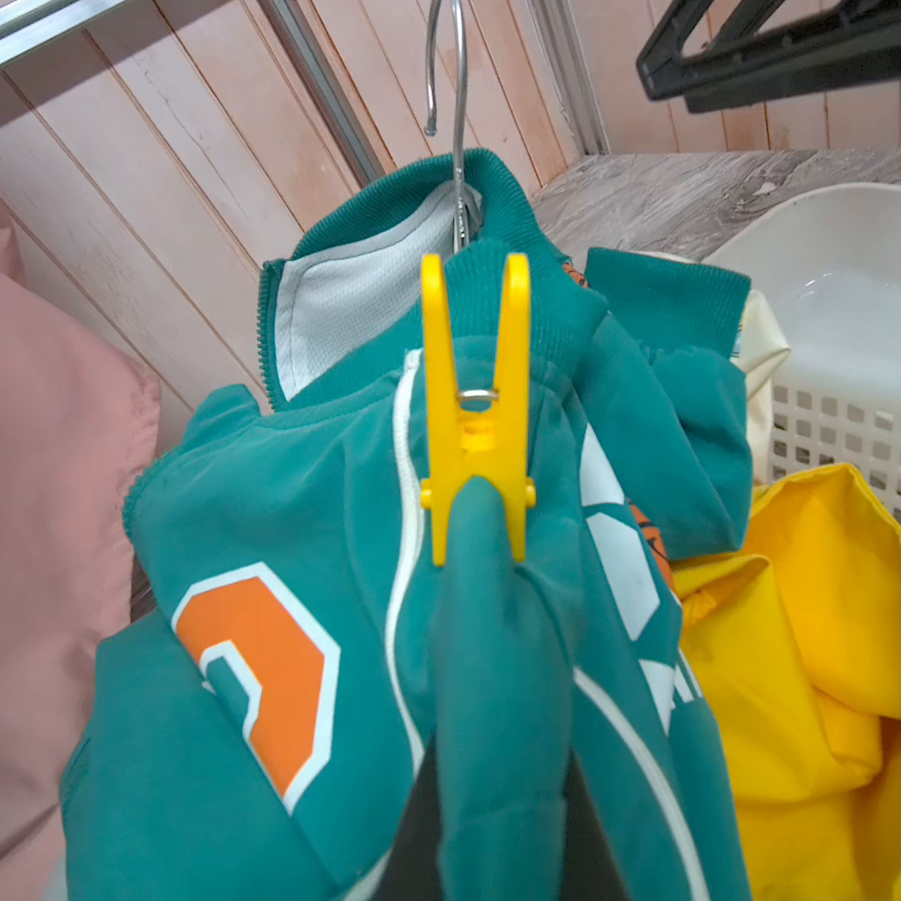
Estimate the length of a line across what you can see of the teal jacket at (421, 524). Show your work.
True span ≈ 19.7 cm
Endpoints: (126, 524), (745, 524)
Span in the image = 745 − 126 = 619 px
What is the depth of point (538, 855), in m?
0.062
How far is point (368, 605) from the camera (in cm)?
11.6
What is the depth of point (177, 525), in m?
0.159
